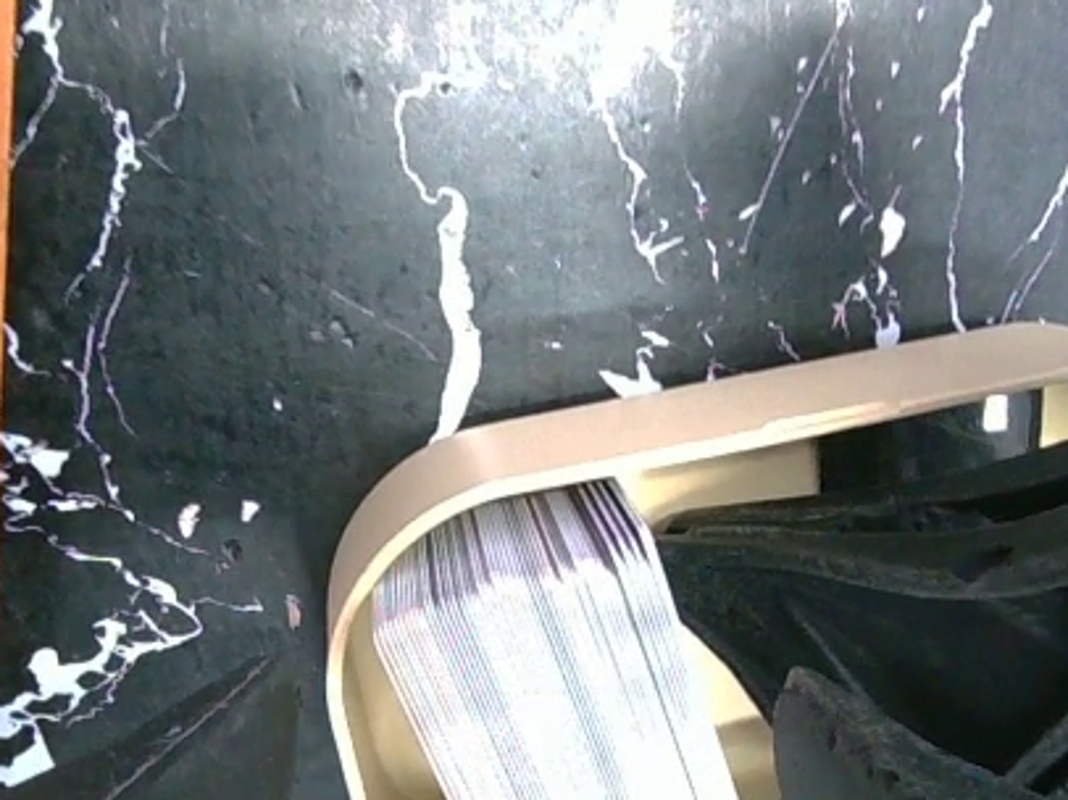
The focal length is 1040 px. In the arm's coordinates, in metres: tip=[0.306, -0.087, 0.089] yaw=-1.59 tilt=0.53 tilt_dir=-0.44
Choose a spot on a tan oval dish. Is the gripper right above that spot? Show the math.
Tan oval dish: at (716, 443)
Where the gripper would land: (511, 635)
Error right in the image: about 0.038 m
Error up in the image: about 0.025 m
Image right, in the arm's axes = (cos(yaw), sin(yaw)) = (cos(-1.59), sin(-1.59)) = (-0.019, -1.000)
Image up, in the arm's axes = (-sin(yaw), cos(yaw)) = (1.000, -0.019)
Move = error right * image right + error up * image up = 0.038 * (-0.019, -1.000) + 0.025 * (1.000, -0.019) = (0.024, -0.038) m
Goal = tip + move = (0.306, -0.087) + (0.024, -0.038) = (0.330, -0.125) m
Length of the move = sqrt(0.024^2 + (-0.038)^2) = 0.045 m
Lined up (within 0.02 m)? 0.045 >= 0.02, so no
